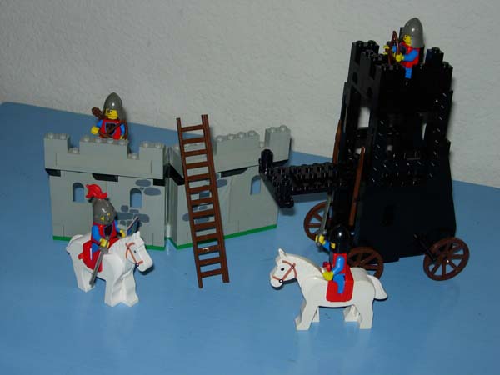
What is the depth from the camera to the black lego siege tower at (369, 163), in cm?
58.0
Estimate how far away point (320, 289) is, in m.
0.54
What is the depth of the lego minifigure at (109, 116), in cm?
59.6
